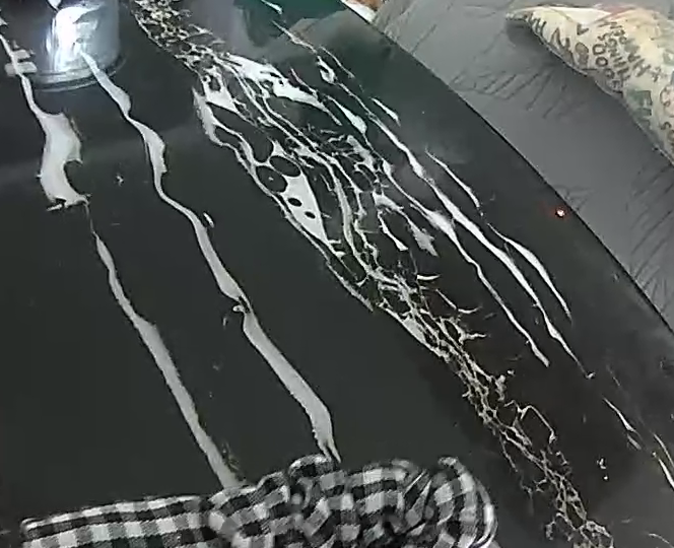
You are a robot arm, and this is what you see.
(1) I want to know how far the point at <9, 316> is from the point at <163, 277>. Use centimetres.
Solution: 4.4 cm
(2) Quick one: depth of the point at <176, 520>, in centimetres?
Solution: 10.8 cm
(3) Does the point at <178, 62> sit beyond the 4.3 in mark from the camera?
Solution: Yes
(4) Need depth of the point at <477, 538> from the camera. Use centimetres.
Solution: 10.9 cm
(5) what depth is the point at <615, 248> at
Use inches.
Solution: 15.8 in
